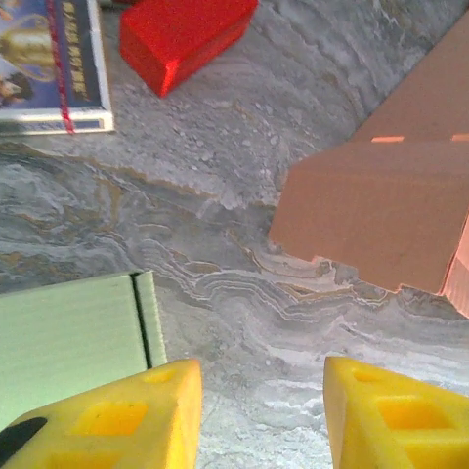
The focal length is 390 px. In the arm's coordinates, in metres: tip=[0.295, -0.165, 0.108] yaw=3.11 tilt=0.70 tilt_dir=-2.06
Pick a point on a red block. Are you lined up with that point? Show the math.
Red block: pixel (169, 36)
Spot straight below the gripper: (192, 342)
Error right in the image: about -0.020 m
Error up in the image: about 0.130 m
Image right, in the arm's axes = (cos(yaw), sin(yaw)) = (cos(3.11), sin(3.11)) = (-1.000, 0.032)
Image up, in the arm's axes = (-sin(yaw), cos(yaw)) = (-0.032, -1.000)
Move = error right * image right + error up * image up = -0.020 * (-1.000, 0.032) + 0.130 * (-0.032, -1.000) = (0.016, -0.131) m
Target = tip + move = (0.295, -0.165) + (0.016, -0.131) = (0.311, -0.296) m
Length of the move = sqrt(0.016^2 + (-0.131)^2) = 0.132 m
Lined up (within 0.02 m)? 0.132 >= 0.02, so no
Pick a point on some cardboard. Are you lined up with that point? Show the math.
Cardboard: pixel (18, 352)
Spot straight below the gripper: (192, 342)
Error right in the image: about -0.064 m
Error up in the image: about 0.003 m
Image right, in the arm's axes = (cos(yaw), sin(yaw)) = (cos(3.11), sin(3.11)) = (-1.000, 0.032)
Image up, in the arm's axes = (-sin(yaw), cos(yaw)) = (-0.032, -1.000)
Move = error right * image right + error up * image up = -0.064 * (-1.000, 0.032) + 0.003 * (-0.032, -1.000) = (0.064, -0.005) m
Target = tip + move = (0.295, -0.165) + (0.064, -0.005) = (0.359, -0.170) m
Length of the move = sqrt(0.064^2 + (-0.005)^2) = 0.064 m
Lined up (within 0.02 m)? 0.064 >= 0.02, so no
